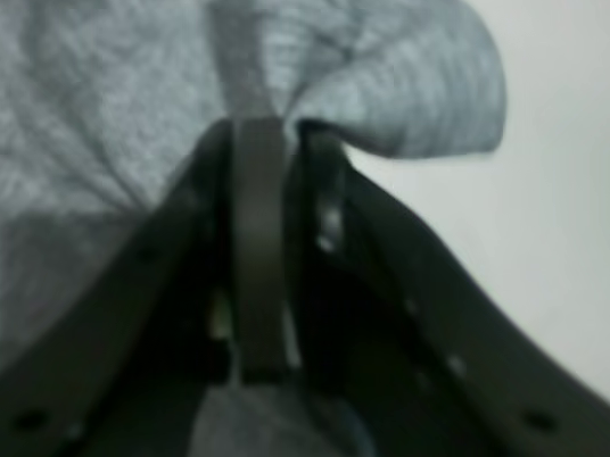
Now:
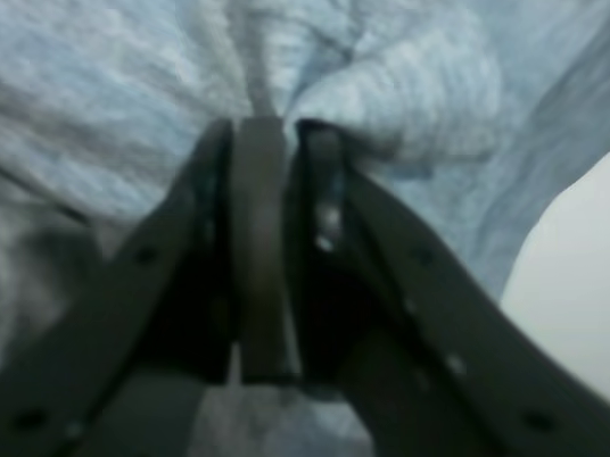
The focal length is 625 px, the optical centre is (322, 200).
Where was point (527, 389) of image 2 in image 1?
on the gripper
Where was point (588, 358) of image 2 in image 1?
out of view
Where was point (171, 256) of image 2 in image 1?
on the gripper
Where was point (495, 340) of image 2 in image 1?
on the gripper
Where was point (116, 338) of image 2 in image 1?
on the gripper
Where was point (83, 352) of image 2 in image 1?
on the gripper
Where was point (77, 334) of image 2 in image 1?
on the gripper
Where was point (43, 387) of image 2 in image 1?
on the gripper
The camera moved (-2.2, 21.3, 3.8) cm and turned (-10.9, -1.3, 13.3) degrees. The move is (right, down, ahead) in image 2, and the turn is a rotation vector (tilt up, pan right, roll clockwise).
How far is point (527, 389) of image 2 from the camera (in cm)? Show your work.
In image 1: it moves with the camera, so can't triangulate
Depth by eye ≈ 6.2 cm
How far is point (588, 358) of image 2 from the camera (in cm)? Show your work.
In image 1: out of view, so can't triangulate
Depth by eye ≈ 20.6 cm
